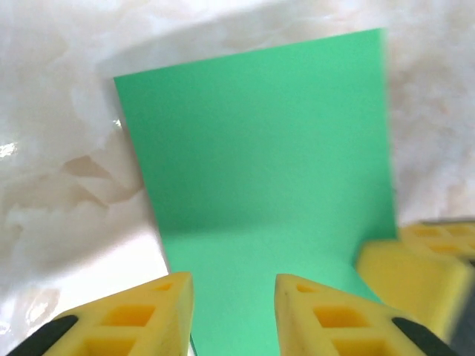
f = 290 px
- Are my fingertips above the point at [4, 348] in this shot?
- Yes.
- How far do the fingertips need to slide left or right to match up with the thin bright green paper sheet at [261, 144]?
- Right 0.4 inches.
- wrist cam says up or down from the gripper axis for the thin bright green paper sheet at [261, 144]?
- Up.
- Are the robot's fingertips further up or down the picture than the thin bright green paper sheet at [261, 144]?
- Down.
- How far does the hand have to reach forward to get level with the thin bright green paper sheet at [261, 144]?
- Roughly 1.3 inches.
